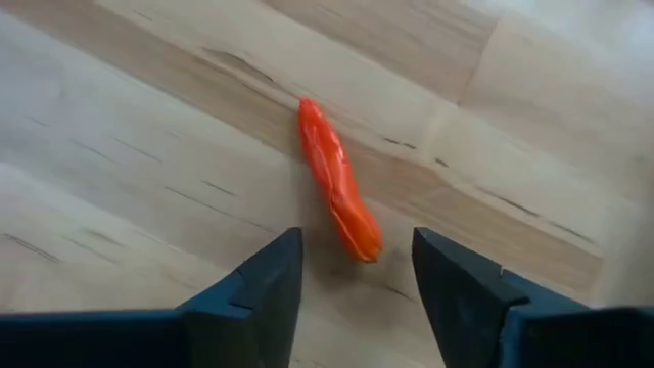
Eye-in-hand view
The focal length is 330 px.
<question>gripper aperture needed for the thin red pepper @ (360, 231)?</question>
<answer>1.2 cm</answer>
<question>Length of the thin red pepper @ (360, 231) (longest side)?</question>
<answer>5.8 cm</answer>
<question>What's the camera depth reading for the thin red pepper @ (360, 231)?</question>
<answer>10.6 cm</answer>
